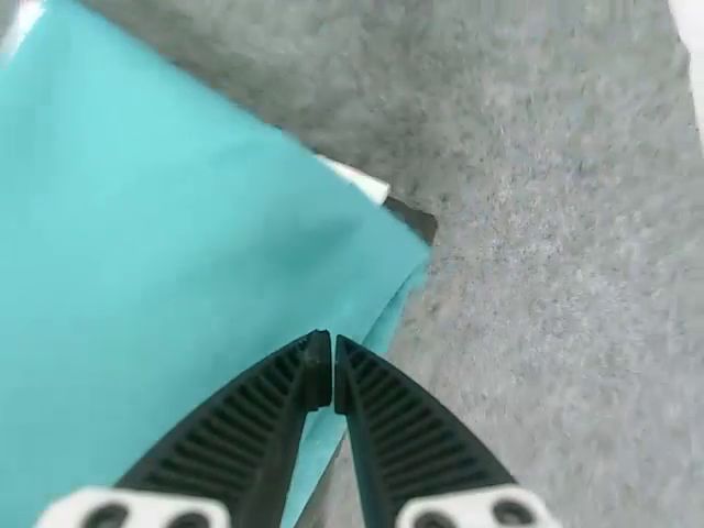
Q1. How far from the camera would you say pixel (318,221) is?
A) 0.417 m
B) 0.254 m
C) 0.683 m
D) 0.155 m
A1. D) 0.155 m

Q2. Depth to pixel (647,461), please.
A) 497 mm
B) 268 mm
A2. B) 268 mm

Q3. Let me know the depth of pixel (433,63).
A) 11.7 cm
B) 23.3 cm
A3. B) 23.3 cm

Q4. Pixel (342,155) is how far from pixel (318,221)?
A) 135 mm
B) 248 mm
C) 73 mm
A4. C) 73 mm

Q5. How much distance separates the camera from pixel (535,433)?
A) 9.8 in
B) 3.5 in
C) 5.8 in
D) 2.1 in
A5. A) 9.8 in

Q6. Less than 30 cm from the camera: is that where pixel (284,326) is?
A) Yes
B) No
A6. A) Yes

